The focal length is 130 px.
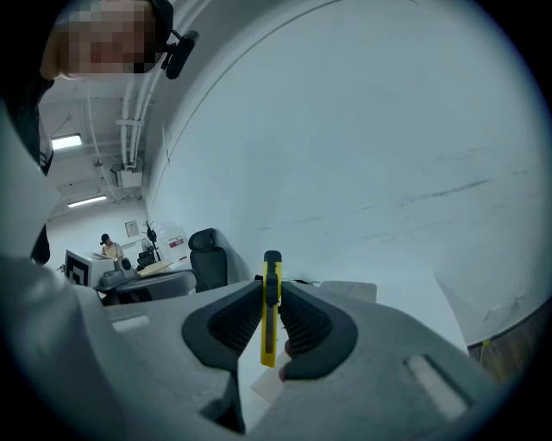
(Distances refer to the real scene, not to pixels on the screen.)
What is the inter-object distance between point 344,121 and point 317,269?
0.599 meters

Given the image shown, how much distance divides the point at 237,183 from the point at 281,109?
433 mm

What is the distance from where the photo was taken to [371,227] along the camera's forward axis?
0.400 meters

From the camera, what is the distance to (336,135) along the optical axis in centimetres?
39.2

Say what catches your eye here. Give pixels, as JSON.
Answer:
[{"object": "yellow utility knife", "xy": [272, 312]}]

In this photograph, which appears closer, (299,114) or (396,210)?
(396,210)

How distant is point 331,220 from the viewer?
1.562 feet

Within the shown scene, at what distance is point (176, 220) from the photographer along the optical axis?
4.837ft

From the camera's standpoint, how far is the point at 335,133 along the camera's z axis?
0.392 metres

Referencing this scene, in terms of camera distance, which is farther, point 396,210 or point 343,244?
point 343,244

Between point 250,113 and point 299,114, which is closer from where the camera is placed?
point 299,114

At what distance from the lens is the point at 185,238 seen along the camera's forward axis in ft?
4.662

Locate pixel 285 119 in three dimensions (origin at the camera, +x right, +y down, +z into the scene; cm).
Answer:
(4.7, -41.7, 47.1)

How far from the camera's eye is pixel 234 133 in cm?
63.6

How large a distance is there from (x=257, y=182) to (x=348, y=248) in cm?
50.0

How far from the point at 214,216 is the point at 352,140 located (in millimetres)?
925

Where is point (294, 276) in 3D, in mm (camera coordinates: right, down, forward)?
(101, 299, 627)

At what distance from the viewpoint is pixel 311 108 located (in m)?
0.407
